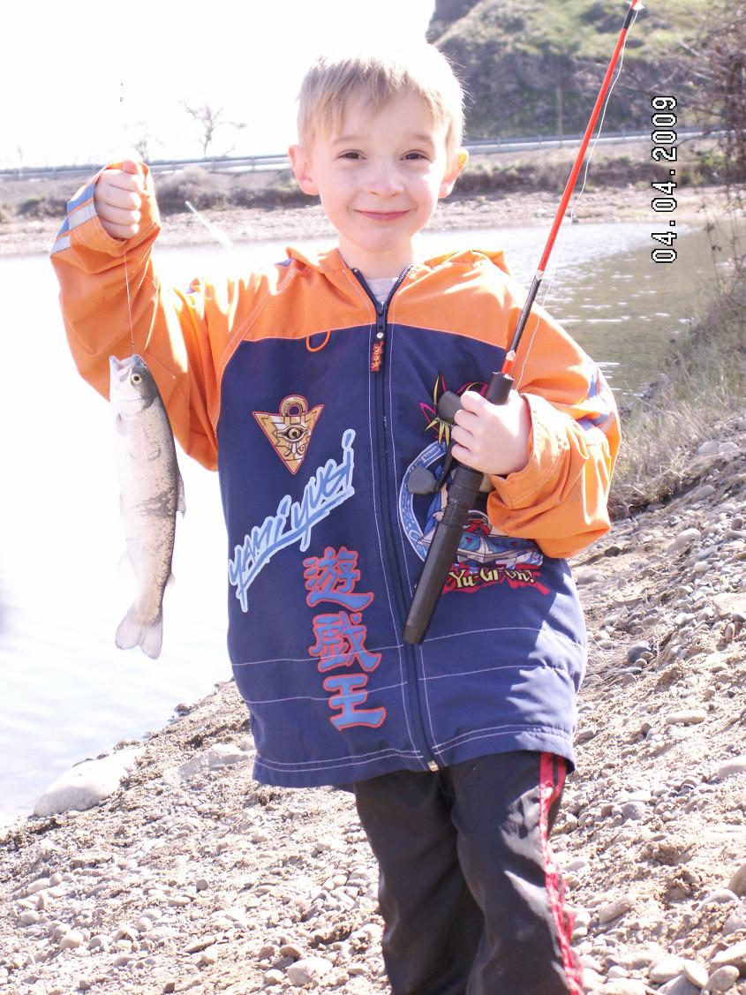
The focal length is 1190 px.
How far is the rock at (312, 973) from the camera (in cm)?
322.1
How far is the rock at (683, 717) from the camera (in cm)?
383.4
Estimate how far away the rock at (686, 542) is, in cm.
598.4
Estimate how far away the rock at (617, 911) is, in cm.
287.1
